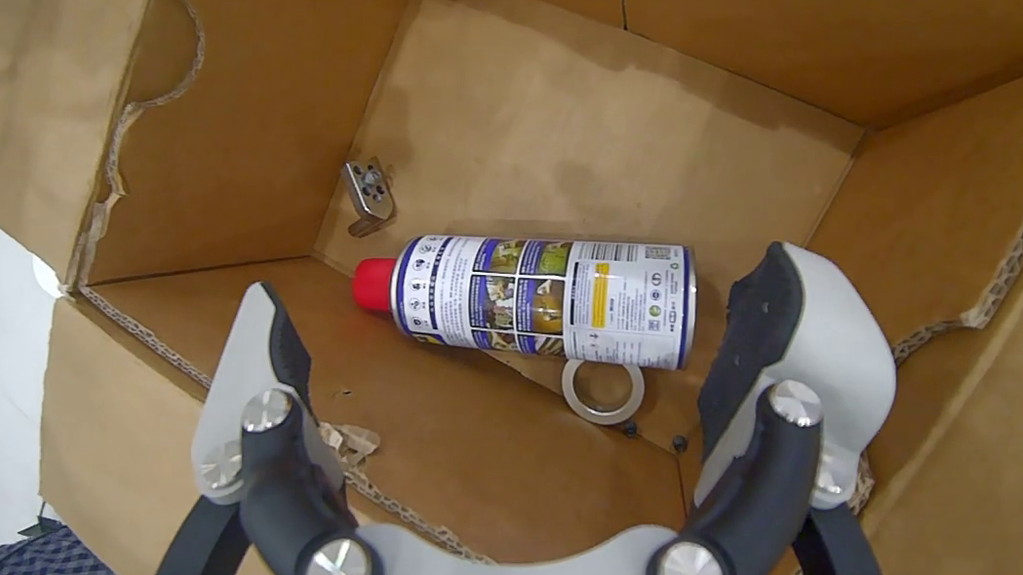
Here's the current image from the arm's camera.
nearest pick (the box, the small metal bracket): the box
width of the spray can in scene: 0.059m
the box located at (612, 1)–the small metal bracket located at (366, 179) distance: 0.180m
